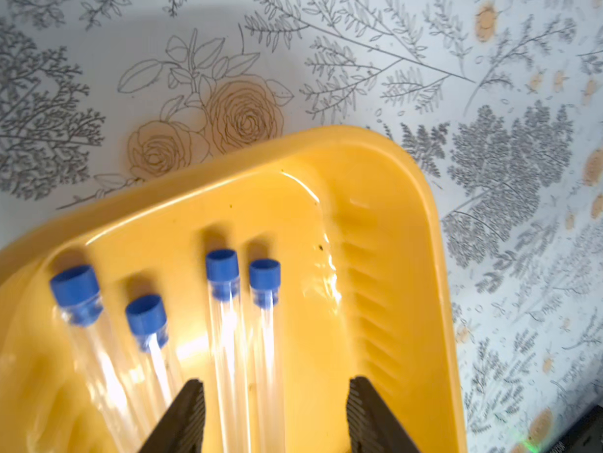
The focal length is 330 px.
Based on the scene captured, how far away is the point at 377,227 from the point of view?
6.11 inches

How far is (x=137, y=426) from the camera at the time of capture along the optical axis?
0.154m

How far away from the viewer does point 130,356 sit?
0.146 m

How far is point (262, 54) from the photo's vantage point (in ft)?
0.496

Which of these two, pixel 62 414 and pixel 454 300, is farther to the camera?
pixel 454 300

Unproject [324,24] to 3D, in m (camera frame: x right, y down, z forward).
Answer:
(0.011, -0.096, 0.163)

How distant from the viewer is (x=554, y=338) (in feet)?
1.124

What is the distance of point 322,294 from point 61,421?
0.131 meters

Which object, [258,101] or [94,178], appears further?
[258,101]

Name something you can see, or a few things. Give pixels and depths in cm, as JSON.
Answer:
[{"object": "tray", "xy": [373, 279], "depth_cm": 17.6}, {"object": "test tubes", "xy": [222, 320], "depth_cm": 16.7}]

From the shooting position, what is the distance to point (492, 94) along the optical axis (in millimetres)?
234

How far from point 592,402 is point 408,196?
448mm

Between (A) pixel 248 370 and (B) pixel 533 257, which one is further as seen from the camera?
(B) pixel 533 257

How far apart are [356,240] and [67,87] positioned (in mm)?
142

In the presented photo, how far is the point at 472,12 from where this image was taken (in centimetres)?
20.9

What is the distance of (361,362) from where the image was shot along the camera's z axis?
0.216 meters

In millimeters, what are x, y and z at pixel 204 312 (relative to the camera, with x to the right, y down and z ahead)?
(-48, 39, 162)

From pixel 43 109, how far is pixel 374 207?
0.138 meters
